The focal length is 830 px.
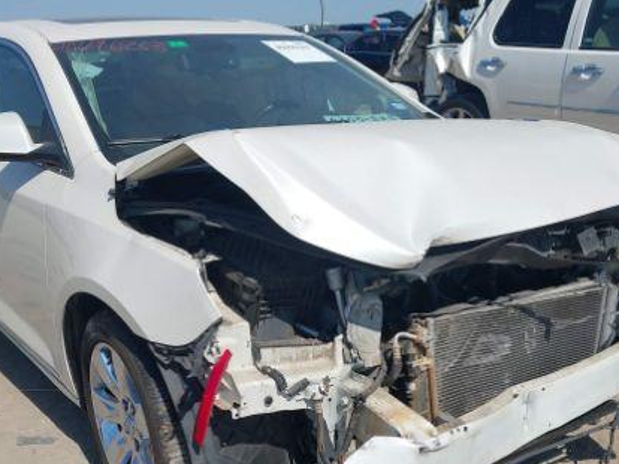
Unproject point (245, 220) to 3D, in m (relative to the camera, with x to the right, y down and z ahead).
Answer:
(-0.20, -0.03, 2.61)

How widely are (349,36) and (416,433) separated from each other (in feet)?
52.9

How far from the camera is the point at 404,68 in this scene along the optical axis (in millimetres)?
9905

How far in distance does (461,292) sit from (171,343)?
3.32 ft

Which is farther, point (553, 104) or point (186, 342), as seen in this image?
point (553, 104)

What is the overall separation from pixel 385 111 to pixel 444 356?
168 centimetres

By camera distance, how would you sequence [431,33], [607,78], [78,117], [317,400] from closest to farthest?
[317,400] < [78,117] < [607,78] < [431,33]

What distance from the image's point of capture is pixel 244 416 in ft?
7.69

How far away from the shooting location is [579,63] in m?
7.96

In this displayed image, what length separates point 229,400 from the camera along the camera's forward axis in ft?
7.62

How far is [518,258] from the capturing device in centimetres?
270

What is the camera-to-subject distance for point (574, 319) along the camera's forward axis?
9.53 feet

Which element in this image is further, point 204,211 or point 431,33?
point 431,33

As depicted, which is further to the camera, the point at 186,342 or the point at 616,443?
the point at 616,443

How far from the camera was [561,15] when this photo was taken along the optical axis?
824cm

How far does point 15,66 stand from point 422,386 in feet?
7.84

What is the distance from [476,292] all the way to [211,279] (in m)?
0.92

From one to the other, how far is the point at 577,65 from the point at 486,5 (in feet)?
4.98

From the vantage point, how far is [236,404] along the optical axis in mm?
2305

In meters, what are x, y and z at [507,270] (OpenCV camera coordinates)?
(0.70, 0.14, 2.96)

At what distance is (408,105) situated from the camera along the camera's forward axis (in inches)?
161

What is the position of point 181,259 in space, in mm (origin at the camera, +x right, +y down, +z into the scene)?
(-387, 84, 2513)

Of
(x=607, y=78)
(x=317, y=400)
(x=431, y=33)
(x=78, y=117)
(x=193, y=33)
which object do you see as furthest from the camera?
(x=431, y=33)
